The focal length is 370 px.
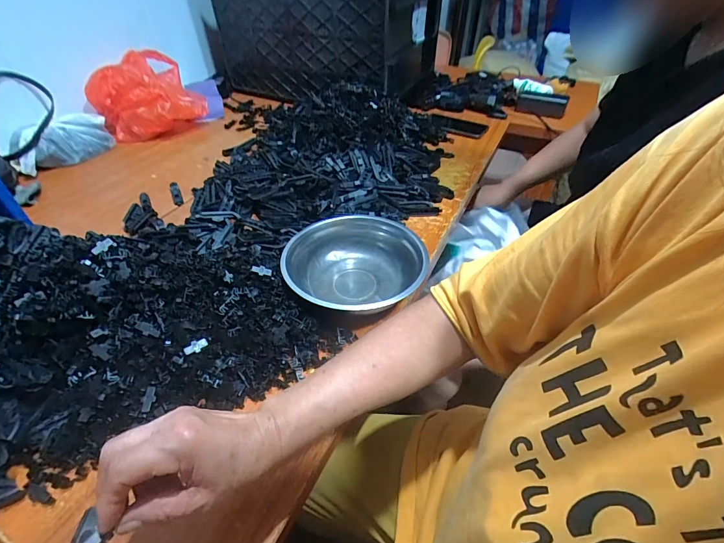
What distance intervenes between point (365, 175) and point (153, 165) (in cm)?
52.9

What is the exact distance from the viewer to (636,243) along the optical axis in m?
0.22

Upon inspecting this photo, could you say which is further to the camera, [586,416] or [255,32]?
[255,32]

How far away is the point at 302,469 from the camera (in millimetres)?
367

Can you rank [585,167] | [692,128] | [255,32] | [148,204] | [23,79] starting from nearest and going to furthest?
[692,128] → [585,167] → [148,204] → [23,79] → [255,32]

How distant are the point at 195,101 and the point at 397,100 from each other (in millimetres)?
566

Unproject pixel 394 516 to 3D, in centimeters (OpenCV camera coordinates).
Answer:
(3.9, 29.9, 44.8)

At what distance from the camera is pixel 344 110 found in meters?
0.92

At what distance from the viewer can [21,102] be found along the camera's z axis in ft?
2.81

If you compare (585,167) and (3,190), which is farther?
(585,167)

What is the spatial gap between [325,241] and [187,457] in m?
0.39

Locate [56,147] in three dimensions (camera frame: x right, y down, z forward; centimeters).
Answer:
(-72.6, -29.3, 84.8)

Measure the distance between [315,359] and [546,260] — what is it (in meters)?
0.29

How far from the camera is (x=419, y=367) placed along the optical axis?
0.34 m

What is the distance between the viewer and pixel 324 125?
90.4cm

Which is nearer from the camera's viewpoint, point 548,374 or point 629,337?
point 629,337

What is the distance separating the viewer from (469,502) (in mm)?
285

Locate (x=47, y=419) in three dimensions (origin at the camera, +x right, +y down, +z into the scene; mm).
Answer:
(-336, 158, 379)

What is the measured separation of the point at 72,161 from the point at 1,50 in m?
0.28

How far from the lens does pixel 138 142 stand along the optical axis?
38.74 inches

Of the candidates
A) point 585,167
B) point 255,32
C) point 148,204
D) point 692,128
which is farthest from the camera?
point 255,32

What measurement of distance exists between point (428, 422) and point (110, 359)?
0.38 m

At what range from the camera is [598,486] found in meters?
0.20
